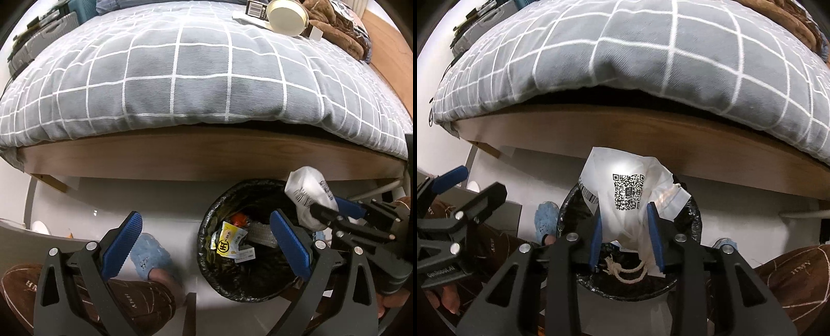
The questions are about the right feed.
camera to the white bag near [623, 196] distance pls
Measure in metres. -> 0.112
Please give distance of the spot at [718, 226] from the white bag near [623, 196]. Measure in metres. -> 0.526
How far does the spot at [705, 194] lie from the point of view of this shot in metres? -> 0.517
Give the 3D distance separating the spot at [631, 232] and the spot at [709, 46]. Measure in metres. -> 0.137
